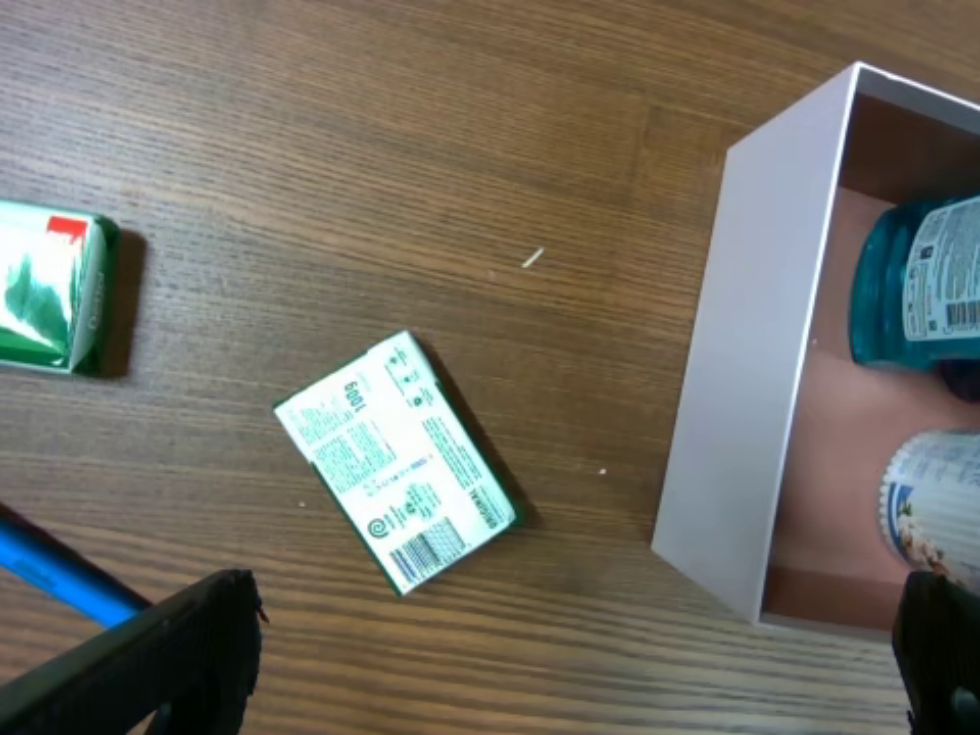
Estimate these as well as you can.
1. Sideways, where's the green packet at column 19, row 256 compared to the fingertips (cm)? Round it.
Best guess: 19 cm to the left.
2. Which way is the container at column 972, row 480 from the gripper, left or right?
Right, I think.
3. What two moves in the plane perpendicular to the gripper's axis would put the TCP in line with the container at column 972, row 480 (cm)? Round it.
It's 16 cm to the right and 9 cm down.
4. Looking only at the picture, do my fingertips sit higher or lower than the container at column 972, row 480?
In the picture, the fingertips appear lower than the container at column 972, row 480.
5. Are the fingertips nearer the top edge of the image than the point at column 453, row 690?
Yes.
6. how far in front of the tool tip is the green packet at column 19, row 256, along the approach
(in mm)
The green packet at column 19, row 256 is 140 mm ahead.
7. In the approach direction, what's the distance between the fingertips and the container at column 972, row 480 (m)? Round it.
Around 0.16 m to go.
